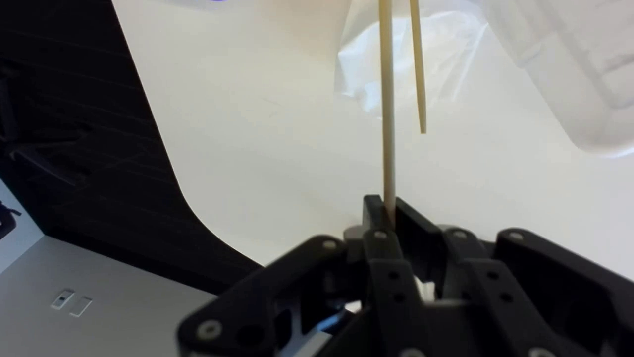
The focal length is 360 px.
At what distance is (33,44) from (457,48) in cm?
190.1

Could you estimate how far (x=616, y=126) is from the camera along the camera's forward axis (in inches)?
7.66

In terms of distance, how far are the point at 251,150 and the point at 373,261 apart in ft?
1.307

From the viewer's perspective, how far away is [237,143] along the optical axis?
48.2cm

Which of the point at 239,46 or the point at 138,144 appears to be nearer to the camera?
the point at 239,46

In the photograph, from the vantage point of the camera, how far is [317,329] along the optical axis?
0.114 metres

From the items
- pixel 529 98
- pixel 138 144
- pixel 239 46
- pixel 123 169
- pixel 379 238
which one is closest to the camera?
pixel 379 238

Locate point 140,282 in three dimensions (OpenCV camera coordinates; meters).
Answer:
(-1.347, 0.778, 2.743)

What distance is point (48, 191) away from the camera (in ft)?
8.250

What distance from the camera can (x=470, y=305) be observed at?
9.0 centimetres

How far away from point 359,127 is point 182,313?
2.622 m

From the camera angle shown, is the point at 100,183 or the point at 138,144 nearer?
the point at 138,144

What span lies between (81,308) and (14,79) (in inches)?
64.25

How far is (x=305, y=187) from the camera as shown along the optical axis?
49.8 centimetres

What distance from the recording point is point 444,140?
38.5 centimetres

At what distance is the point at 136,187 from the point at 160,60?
6.252ft

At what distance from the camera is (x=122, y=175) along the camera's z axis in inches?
81.80

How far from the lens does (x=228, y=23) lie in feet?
1.229

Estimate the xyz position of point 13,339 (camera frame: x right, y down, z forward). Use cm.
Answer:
(-201.8, 105.5, 240.6)

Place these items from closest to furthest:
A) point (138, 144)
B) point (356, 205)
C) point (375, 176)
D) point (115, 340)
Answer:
point (375, 176)
point (356, 205)
point (138, 144)
point (115, 340)

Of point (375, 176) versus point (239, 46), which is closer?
point (239, 46)

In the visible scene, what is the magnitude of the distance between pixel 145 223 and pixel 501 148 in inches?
96.10

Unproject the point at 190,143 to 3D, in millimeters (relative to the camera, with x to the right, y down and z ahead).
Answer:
(-180, -51, 510)
